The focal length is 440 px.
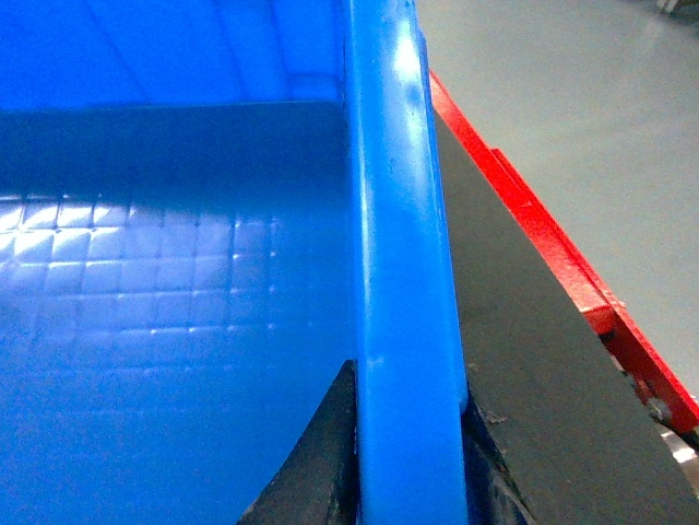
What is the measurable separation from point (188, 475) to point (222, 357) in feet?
0.184

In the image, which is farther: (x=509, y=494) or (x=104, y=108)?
(x=104, y=108)

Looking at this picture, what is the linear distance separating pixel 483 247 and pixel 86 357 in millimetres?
290

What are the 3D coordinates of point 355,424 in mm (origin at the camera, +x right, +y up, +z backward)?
(0, -26, -75)

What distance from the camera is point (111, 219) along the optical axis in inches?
10.08

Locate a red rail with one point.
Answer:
(546, 252)

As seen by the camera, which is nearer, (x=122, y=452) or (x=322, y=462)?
(x=322, y=462)

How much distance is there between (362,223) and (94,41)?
0.224 m

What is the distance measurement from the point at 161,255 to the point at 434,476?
22.3cm

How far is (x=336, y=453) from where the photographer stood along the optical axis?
68 mm

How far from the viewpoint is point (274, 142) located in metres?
0.265

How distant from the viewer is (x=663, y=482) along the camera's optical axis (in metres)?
0.267

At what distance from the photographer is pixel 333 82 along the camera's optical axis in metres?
0.246

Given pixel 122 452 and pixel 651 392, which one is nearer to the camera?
pixel 122 452

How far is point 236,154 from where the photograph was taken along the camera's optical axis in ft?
0.872

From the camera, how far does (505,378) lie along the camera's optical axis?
0.309 metres

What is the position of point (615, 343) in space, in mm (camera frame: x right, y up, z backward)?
(221, -62, -373)

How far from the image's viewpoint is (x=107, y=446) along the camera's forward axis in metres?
0.209
